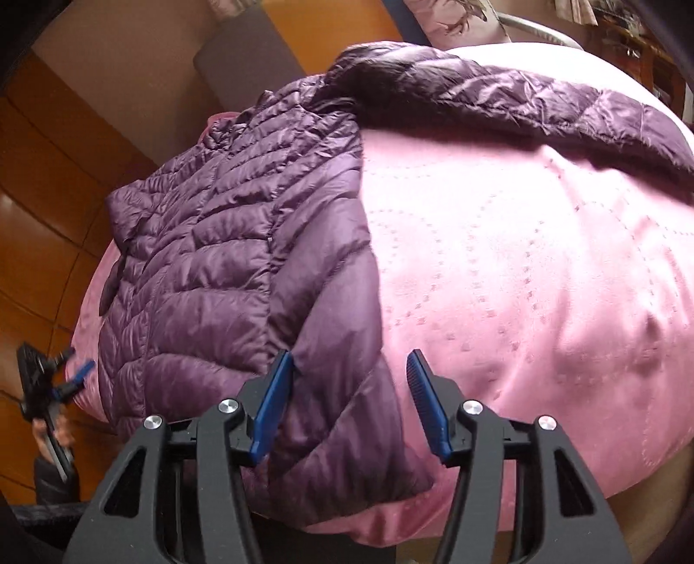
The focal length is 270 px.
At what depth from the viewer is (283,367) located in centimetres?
10.1

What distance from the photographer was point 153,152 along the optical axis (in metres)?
1.20

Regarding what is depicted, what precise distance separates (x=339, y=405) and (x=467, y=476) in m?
0.06

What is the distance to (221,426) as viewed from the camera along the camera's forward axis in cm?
6.1

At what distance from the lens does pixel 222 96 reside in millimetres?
823

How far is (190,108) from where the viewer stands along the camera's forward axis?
40.61 inches

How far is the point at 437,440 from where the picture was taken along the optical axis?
6.4 centimetres

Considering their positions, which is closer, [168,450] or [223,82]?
[168,450]

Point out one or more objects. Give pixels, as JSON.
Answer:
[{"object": "pink bed", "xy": [521, 282]}, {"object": "sleeve", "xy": [499, 96]}]

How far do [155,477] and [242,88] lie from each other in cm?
121.8

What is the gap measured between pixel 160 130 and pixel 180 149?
0.20m

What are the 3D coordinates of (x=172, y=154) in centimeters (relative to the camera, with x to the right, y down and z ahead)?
(-108.3, -84.8, 126.0)

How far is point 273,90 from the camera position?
82.1cm

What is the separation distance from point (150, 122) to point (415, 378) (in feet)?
5.96

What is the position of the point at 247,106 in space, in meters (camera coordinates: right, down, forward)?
(-0.404, -0.763, 0.873)

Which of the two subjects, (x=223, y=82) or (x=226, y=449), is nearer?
(x=226, y=449)

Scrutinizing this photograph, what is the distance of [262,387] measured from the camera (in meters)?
0.09
